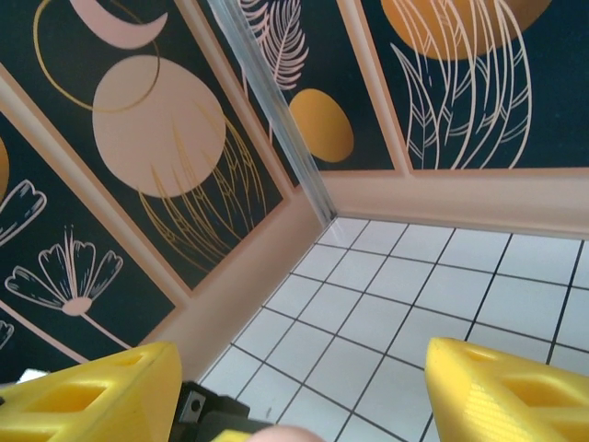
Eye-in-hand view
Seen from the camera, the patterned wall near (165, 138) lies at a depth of 0.678 meters.
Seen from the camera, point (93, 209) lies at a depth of 0.604 meters.
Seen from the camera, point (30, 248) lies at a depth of 0.549 meters.
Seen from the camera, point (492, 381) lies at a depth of 0.067 meters.
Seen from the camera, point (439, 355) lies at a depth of 0.084 meters.
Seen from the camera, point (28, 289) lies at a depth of 0.551 meters.
